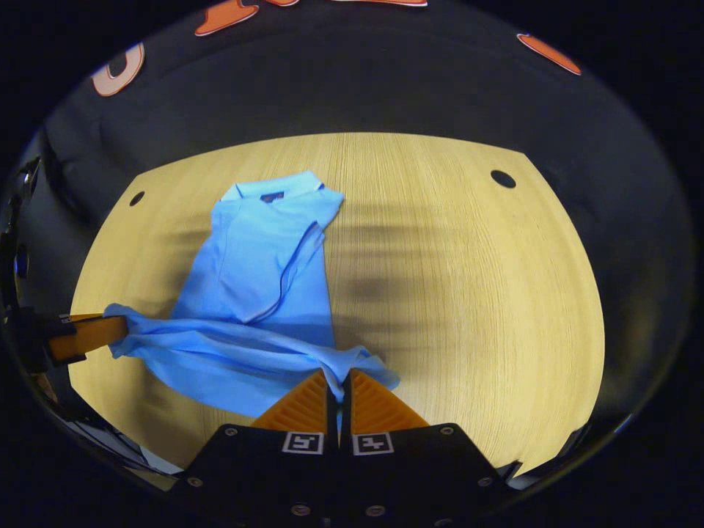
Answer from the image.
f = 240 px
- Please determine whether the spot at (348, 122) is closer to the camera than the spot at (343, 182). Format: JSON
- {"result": false}
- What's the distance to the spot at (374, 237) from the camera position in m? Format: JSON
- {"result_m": 0.291}
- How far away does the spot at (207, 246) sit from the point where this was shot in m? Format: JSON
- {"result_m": 0.278}
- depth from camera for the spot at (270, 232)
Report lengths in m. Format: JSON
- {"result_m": 0.282}
